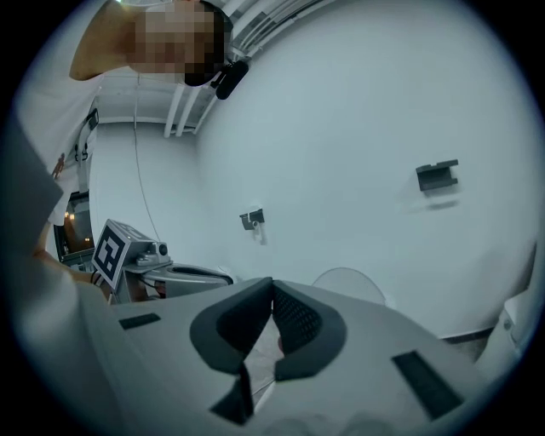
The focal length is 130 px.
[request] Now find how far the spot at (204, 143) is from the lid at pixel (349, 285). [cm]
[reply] 204.0 cm
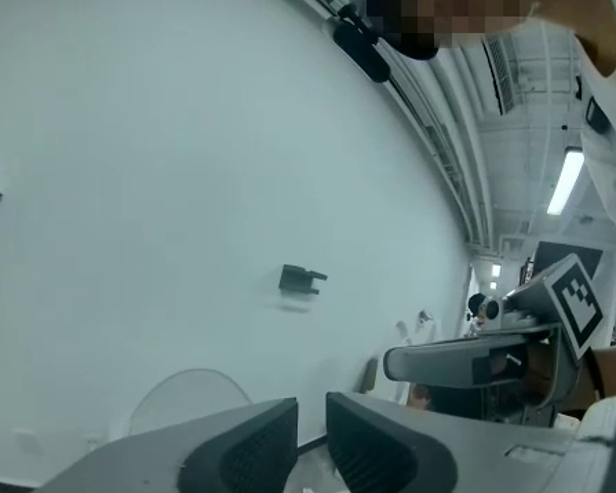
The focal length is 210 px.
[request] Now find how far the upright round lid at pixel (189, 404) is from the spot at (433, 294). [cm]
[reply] 256.4 cm
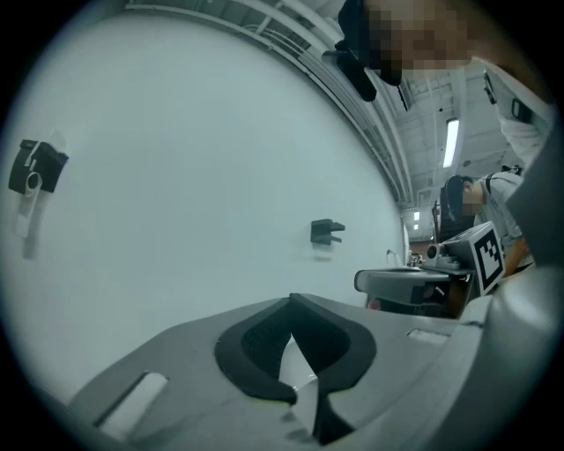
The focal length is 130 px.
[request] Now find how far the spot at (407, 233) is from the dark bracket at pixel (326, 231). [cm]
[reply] 575.8 cm
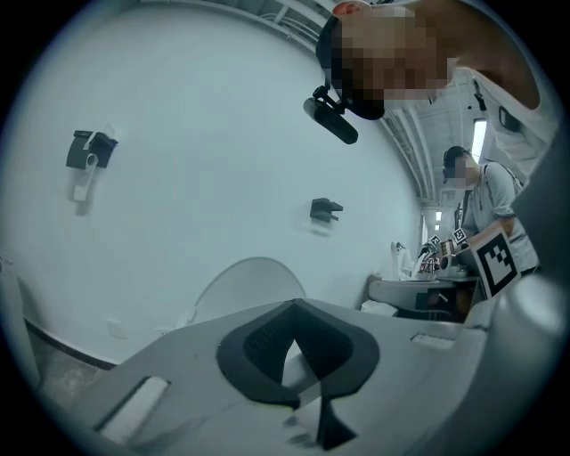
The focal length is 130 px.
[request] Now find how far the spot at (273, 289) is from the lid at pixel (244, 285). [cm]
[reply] 7.4 cm
